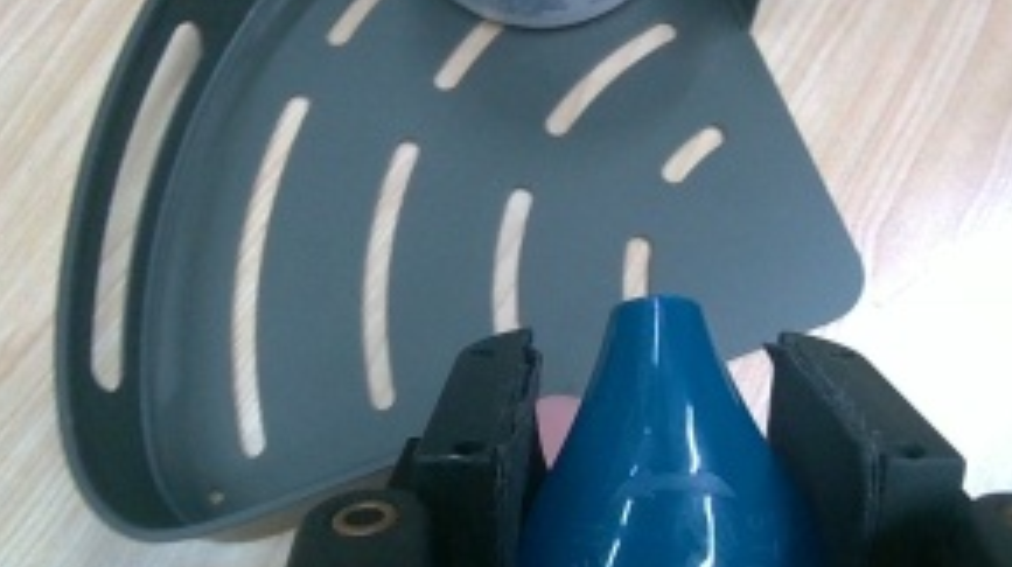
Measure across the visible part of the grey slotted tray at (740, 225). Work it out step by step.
Physical size ≈ 21.6 cm
Edges: (64, 284), (765, 72)
Size in pixels = √((765 - 64)² + (284 - 72)²) = 732 px
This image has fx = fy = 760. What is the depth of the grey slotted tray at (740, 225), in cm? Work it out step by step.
Depth = focal length · physical size / size in pixels = 760 · 21.6 / 732 = 22.4 cm
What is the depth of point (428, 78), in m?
0.250
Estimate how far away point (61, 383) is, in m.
0.189
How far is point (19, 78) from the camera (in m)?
0.251
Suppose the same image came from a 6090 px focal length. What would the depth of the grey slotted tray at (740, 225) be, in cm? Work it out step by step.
Depth = focal length · physical size / size in pixels = 6090 · 21.6 / 732 = 179.7 cm
